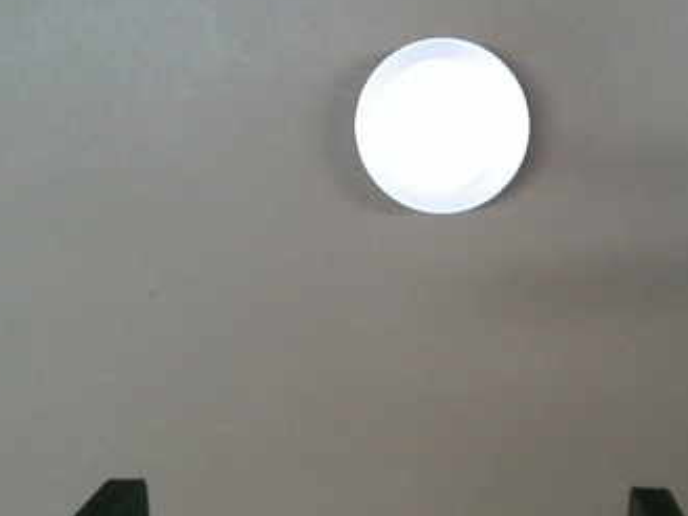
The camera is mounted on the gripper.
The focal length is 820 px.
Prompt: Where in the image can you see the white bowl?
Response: column 441, row 124

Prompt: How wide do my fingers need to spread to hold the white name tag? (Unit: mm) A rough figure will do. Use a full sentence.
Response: This photo doesn't show any white name tag.

